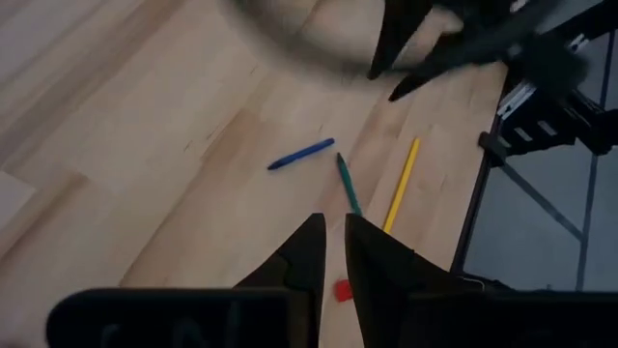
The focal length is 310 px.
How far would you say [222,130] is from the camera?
0.323 meters

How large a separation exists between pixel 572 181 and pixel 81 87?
2623 mm

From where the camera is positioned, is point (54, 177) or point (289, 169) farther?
point (289, 169)

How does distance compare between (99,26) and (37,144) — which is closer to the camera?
(37,144)

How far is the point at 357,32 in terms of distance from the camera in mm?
429

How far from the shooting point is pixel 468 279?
1.282 ft

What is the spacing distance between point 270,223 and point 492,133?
406 millimetres

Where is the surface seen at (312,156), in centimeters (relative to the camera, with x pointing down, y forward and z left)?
(-2.4, 36.3, -0.2)

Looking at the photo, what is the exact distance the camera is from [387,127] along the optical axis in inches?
16.54

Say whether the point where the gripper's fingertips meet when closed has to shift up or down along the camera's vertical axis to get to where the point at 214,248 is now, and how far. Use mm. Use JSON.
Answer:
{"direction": "down", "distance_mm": 50}

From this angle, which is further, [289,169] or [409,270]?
[289,169]

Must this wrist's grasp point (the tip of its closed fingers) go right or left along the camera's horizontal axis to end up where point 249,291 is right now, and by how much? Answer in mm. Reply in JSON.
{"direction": "left", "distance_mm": 18}

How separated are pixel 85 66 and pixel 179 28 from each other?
0.096 meters

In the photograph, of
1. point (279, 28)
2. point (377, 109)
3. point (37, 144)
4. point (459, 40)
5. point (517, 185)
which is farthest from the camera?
point (517, 185)

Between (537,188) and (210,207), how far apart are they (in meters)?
2.136

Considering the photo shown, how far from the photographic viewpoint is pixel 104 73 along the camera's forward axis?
285 mm

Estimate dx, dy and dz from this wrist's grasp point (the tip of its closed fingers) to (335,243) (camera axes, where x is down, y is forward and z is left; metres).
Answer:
(0.056, 0.245, -0.018)

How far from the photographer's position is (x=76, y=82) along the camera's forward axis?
0.274m

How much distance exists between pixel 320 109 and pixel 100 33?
233mm

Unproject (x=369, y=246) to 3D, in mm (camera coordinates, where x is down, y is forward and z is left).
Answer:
(17, 79, -15)

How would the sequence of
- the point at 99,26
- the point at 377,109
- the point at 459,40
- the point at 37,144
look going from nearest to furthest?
the point at 459,40 → the point at 37,144 → the point at 99,26 → the point at 377,109

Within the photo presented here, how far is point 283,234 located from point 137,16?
0.263 meters

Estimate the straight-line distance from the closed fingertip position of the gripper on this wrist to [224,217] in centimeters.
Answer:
22.1

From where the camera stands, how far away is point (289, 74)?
370 millimetres

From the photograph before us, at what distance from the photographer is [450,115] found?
18.82 inches

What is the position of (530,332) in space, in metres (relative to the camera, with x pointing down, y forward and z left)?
(0.018, 0.036, -0.026)

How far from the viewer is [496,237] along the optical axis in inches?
63.83
